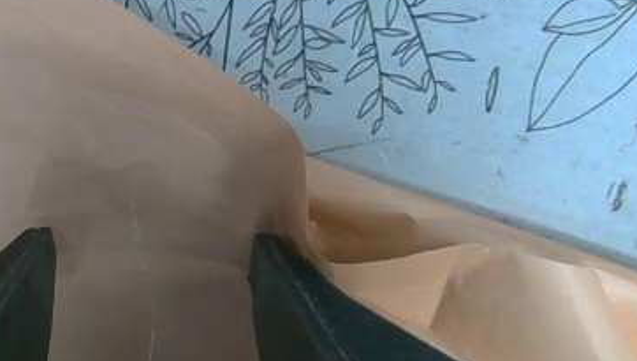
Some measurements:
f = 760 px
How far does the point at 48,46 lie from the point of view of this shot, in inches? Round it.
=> about 6 in
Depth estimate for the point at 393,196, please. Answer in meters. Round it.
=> about 0.15 m
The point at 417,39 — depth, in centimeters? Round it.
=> about 14 cm
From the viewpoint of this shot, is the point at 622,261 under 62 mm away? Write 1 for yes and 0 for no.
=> 0
